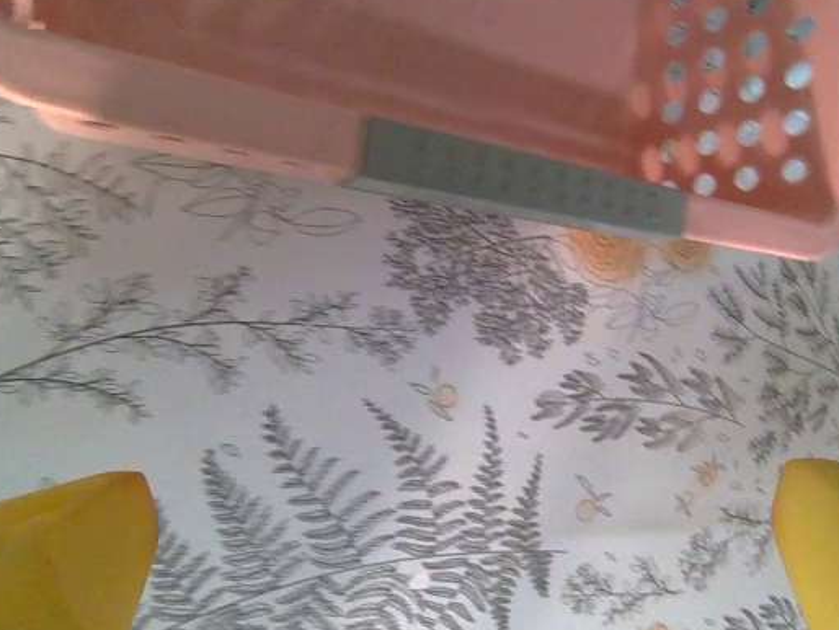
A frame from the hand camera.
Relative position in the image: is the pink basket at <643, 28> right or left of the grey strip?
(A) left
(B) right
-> (B) right
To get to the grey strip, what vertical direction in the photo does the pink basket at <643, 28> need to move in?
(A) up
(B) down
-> (B) down
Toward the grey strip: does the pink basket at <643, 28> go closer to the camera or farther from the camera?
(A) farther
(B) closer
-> (B) closer
